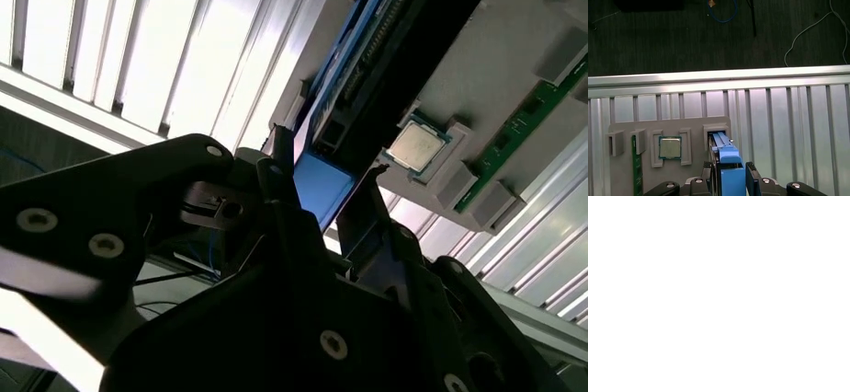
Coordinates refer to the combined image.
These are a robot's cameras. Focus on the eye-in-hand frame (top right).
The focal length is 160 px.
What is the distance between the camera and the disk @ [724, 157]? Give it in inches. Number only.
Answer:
5.5
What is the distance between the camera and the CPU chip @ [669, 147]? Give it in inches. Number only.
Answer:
10.3
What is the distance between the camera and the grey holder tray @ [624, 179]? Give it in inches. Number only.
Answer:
10.5
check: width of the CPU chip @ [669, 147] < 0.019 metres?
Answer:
Nope.
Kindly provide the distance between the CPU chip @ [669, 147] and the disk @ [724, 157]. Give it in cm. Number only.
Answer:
15.3
